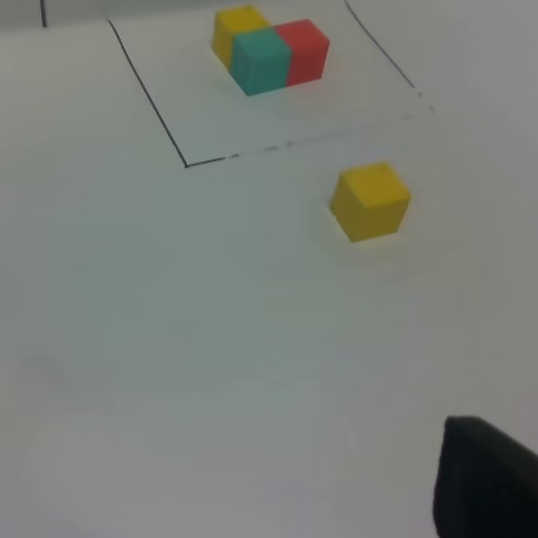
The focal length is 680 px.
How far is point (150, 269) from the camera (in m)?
0.49
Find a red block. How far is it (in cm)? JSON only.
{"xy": [308, 44], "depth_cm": 60.9}
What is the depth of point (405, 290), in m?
0.49
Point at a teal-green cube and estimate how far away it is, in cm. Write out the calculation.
Location: (261, 53)
Edge pixels: (261, 29), (261, 92)
Size in the image = 92 − 29 = 63 px
Actual size ≈ 5.5 cm
Distance = focal length × actual size / size in the image = 680 × 5.5 / 63 = 59.4 cm
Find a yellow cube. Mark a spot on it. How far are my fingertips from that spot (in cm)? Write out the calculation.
Where the fingertips would meet: at (217, 439), depth ≈ 12.4 cm
Yellow cube: at (370, 201), depth ≈ 49.2 cm
Forward = object depth − fingertip depth = 49.2 − 12.4 = 36.8 cm
Right of the fingertips ≈ 12.0 cm
Down from the fingertips ≈ -8.2 cm
Total distance = √(forward² + right² + down²) = √(36.8² + 12.0² + (-8.2)²) = 39.6 cm
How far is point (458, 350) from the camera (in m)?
0.46
